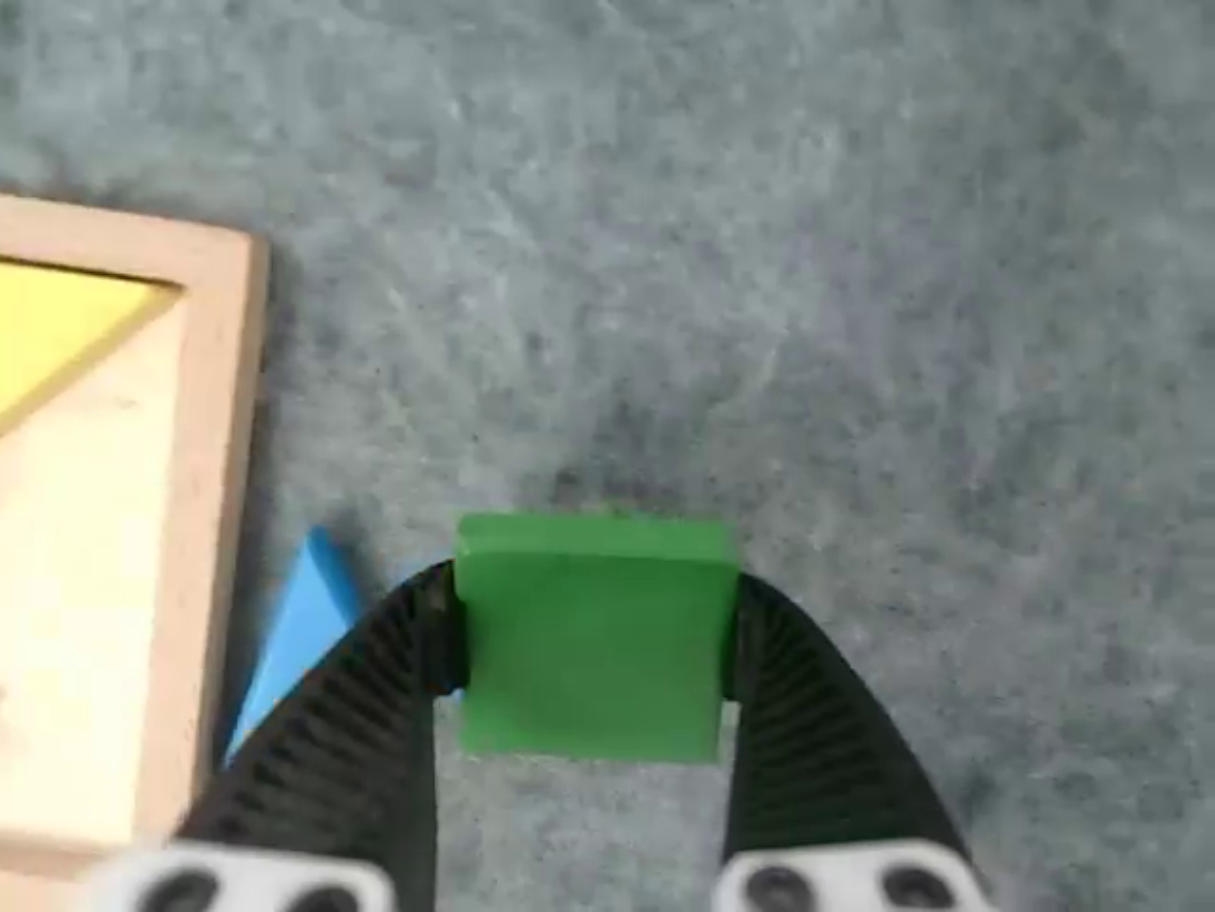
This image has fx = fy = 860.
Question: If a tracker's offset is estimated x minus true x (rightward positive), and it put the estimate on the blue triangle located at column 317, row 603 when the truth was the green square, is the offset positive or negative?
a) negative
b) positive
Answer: a

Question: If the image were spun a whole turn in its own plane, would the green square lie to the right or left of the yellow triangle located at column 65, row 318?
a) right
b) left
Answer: a

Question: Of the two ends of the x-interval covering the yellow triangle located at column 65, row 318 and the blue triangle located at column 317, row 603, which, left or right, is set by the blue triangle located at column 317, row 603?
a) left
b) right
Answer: b

